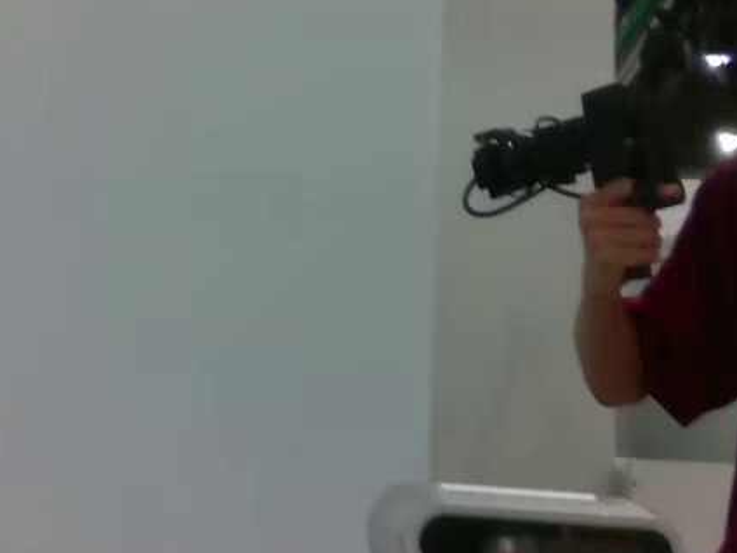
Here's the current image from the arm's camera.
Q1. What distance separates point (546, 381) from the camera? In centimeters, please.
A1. 168.0 cm

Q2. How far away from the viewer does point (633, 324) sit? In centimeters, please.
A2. 111.6 cm

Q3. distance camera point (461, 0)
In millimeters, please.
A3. 1716 mm

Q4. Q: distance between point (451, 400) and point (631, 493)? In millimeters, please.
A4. 334 mm

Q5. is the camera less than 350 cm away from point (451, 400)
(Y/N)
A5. Y

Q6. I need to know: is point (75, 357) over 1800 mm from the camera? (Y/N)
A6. N

